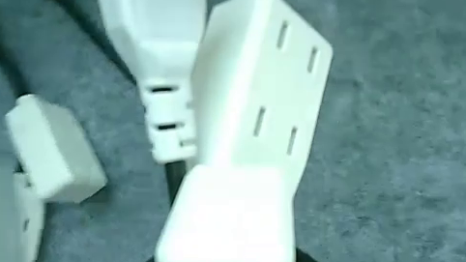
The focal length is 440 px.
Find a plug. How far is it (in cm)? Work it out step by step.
Location: (58, 160)
Edges: (26, 96), (79, 201)
Apparent size = sqrt((79 - 26)^2 + (201 - 96)^2) = 118 px
Actual size: about 5.9 cm
Depth = focal length * actual size / apparent size = 440 * 5.9 / 118 = 22.0 cm
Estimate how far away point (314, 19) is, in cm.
19.4
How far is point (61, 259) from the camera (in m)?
0.24
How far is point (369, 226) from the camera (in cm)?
20.4
